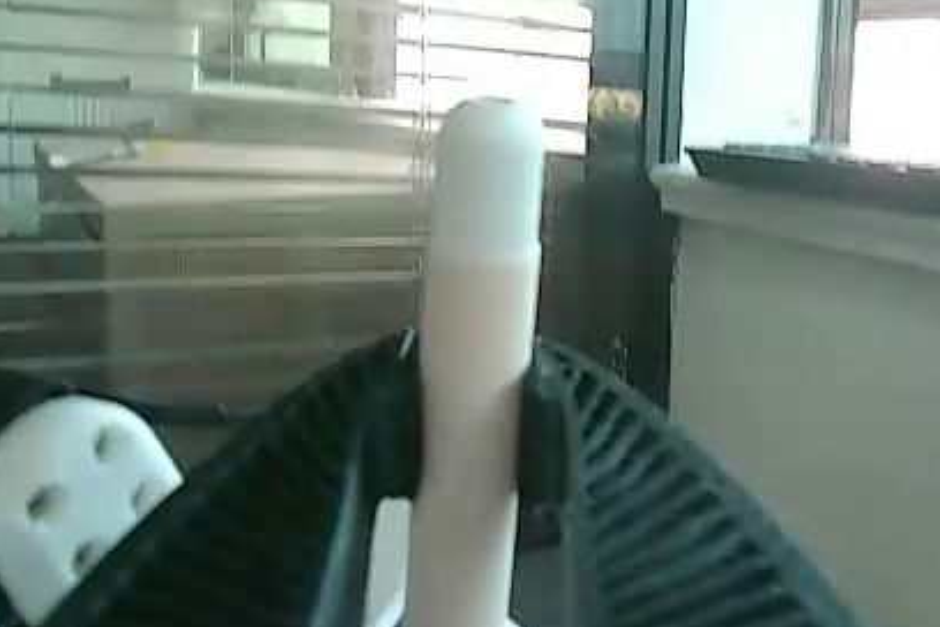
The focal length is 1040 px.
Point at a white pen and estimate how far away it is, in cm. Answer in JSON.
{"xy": [475, 300], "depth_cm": 11.5}
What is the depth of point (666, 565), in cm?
8.8
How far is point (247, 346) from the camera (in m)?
0.662
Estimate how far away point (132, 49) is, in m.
0.609
